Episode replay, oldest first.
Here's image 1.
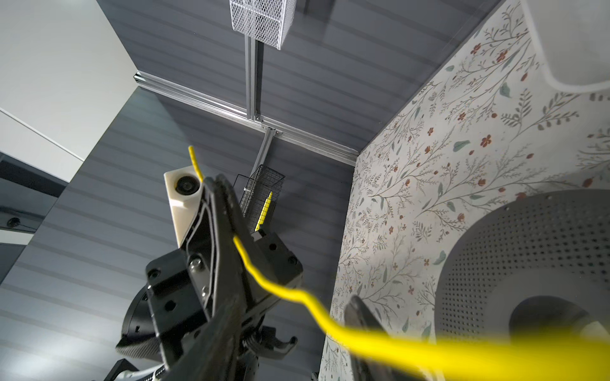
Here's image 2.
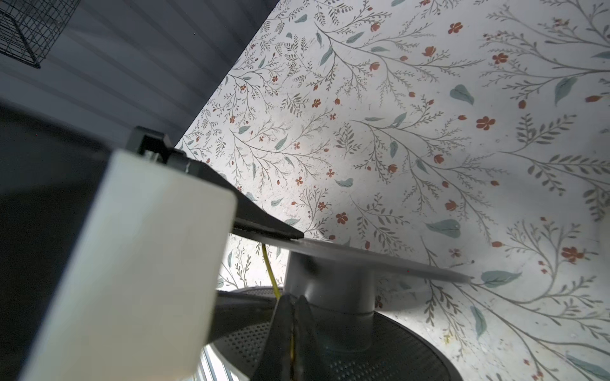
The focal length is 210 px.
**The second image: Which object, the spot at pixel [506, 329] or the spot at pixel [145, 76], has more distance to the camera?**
The spot at pixel [145, 76].

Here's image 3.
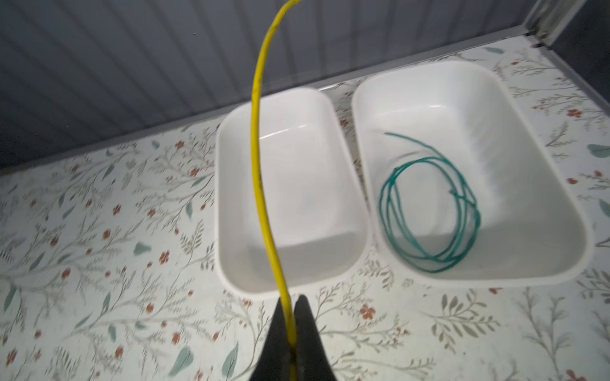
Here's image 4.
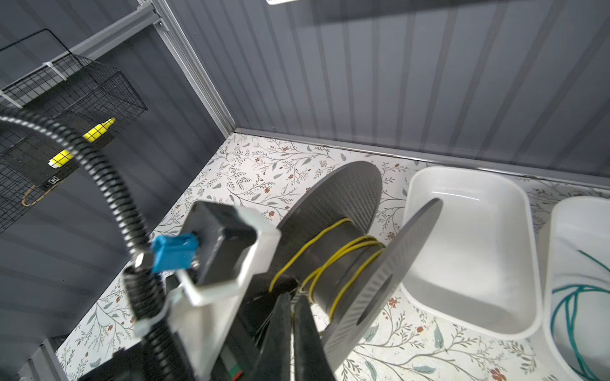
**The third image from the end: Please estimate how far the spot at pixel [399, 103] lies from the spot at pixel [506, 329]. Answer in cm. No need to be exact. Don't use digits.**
Twenty-seven centimetres.

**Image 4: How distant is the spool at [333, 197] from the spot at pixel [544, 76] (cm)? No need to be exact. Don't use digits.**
Forty-one centimetres.

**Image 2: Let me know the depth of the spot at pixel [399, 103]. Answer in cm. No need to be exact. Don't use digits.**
Thirty-one centimetres.

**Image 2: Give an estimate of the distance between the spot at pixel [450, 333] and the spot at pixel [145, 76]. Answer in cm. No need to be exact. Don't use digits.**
Sixty-nine centimetres.

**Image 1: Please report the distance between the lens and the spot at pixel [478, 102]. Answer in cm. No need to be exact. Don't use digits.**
Thirty-four centimetres.

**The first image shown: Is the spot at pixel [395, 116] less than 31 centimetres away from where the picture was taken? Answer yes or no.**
No.

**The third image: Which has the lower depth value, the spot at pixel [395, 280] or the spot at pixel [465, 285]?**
The spot at pixel [465, 285].

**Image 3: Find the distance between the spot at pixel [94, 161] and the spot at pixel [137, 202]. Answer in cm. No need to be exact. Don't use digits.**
Seventeen centimetres.

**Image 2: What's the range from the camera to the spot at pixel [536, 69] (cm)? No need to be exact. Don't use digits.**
Twenty-four centimetres.

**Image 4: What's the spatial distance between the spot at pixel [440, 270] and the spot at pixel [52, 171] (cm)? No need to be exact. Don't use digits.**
Sixty-eight centimetres.

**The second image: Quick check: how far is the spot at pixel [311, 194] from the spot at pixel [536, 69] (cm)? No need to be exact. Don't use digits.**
Thirty centimetres.

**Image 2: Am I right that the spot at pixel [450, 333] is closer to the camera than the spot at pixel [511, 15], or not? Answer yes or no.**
Yes.

